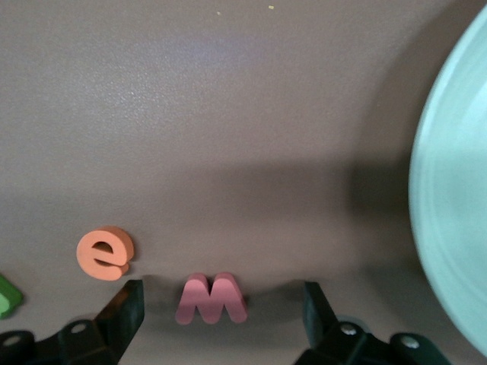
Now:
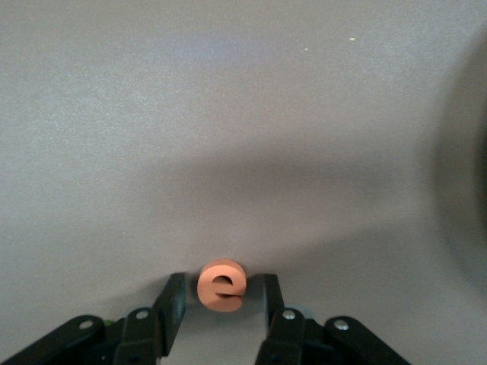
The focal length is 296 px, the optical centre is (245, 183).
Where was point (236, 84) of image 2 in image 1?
[141, 43]
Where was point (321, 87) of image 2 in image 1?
[232, 56]
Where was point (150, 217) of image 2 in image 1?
[42, 172]
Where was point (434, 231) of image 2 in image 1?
[343, 234]
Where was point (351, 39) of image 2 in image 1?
[271, 7]
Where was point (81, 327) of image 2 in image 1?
on the gripper
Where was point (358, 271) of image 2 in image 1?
[253, 264]
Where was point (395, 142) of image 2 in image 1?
[309, 128]
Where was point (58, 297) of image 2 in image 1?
out of view
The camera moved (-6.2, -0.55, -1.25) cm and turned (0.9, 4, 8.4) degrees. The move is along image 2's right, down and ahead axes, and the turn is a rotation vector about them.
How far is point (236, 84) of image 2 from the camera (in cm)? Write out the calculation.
Match in image 1: (141, 43)
Lens distortion: small
Without the rotation = (141, 43) rotated by (-0.9, -4, -8.4) degrees = (98, 63)
Parallax in x = 98 - 236 = -138 px
Pixels from centre = 98 - 245 = -147 px
Depth = (focal length × move right - pixels from centre × move ahead) / parallax = (296 × (-6.2) - (-147) × (-1.25)) / (-138) = (-1835.2 - 183.75) / (-138) = -2018.95 / (-138) = 14.6 cm
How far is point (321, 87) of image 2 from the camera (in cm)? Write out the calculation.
Match in image 1: (232, 56)
Lens distortion: small
Without the rotation = (232, 56) rotated by (-0.9, -4, -8.4) degrees = (193, 65)
Parallax in x = 193 - 321 = -128 px
Pixels from centre = 193 - 245 = -52 px
Depth = (focal length × move right - pixels from centre × move ahead) / parallax = (296 × (-6.2) - (-52) × (-1.25)) / (-128) = (-1835.2 - 65) / (-128) = -1900.2 / (-128) = 14.8 cm
